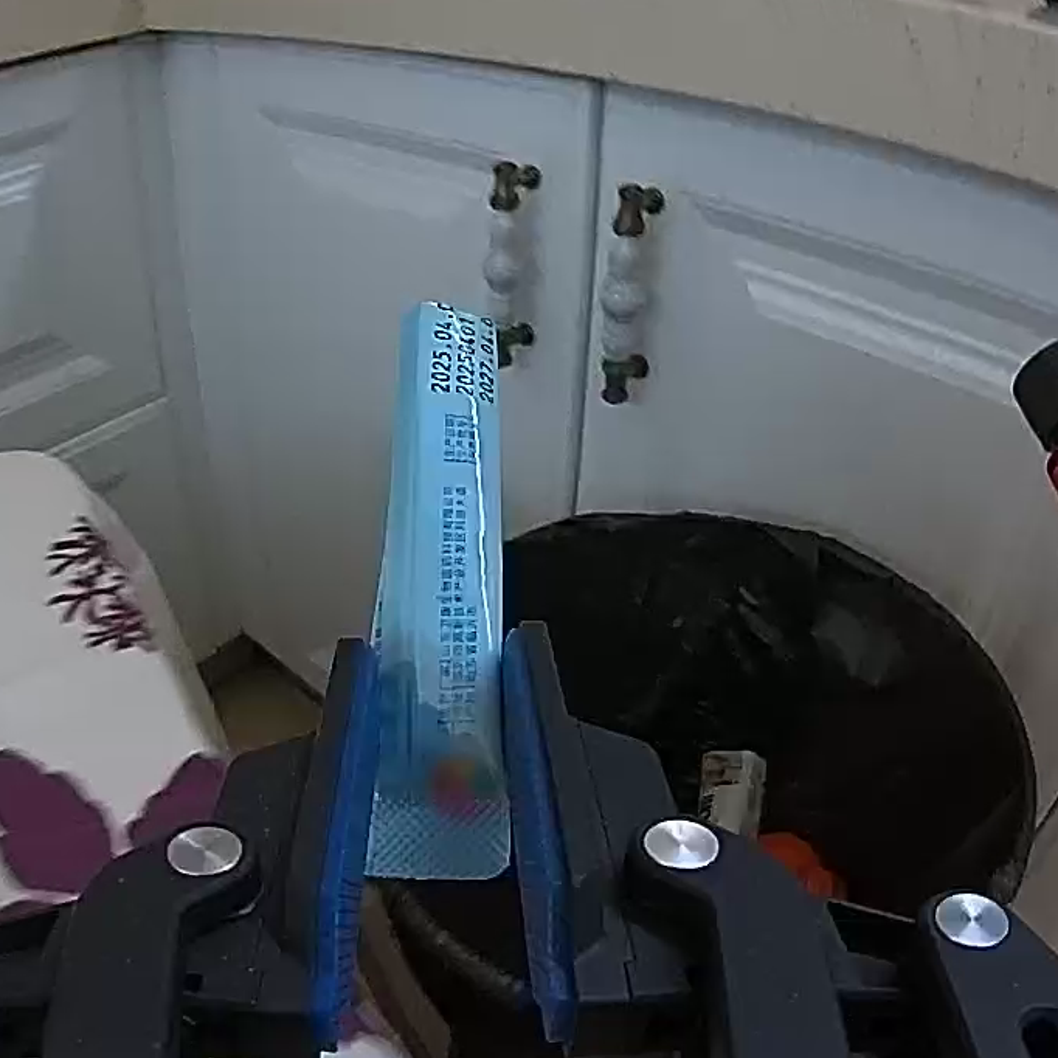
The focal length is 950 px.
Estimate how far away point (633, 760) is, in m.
0.093
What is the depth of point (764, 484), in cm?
47.6
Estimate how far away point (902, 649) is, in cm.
38.8
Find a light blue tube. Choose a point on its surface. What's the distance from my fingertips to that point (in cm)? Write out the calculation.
Where the fingertips would meet: pixel (435, 678), depth ~ 13.1 cm
Light blue tube: pixel (438, 799), depth ~ 11.6 cm
Ahead = object depth - fingertip depth = 11.6 - 13.1 = -1.5 cm
Right of the fingertips ~ 0.0 cm
Down from the fingertips ~ 1.2 cm
Total distance = sqrt(ahead**2 + right**2 + down**2) = sqrt((-1.5)**2 + 0.0**2 + 1.2**2) = 1.9 cm
